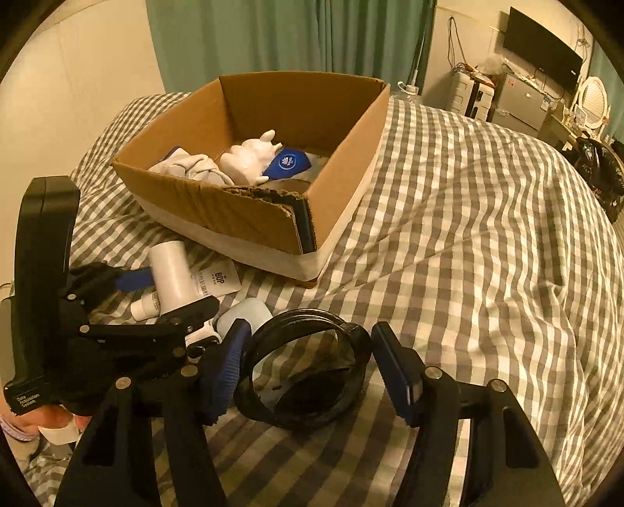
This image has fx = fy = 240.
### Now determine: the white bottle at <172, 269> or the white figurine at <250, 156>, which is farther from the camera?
The white figurine.

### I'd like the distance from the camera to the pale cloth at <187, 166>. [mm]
Approx. 178mm.

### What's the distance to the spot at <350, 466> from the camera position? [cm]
Approx. 8.3cm.

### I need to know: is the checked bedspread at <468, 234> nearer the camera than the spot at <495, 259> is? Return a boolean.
False

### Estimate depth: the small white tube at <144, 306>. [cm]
Approx. 18.5cm.

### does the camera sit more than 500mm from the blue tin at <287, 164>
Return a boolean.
False

